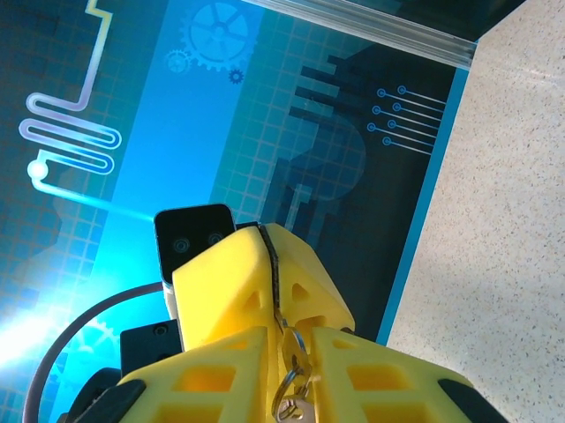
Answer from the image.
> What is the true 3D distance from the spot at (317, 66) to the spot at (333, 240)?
36.1 cm
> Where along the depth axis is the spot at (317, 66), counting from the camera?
71.0 cm
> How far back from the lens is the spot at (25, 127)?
68.2 cm
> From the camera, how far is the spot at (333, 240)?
72.3 cm
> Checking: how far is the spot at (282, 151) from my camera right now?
71.5 cm
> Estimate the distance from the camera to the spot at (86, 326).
70.4 cm
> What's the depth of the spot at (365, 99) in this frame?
71.5 cm
